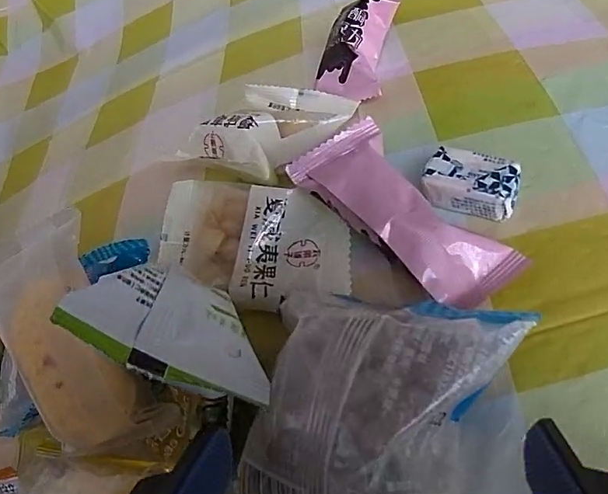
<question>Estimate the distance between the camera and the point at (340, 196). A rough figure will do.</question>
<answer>163 mm</answer>
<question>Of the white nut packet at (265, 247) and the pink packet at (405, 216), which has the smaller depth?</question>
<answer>the pink packet</answer>
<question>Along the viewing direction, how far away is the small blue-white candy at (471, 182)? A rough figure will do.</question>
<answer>160 mm</answer>
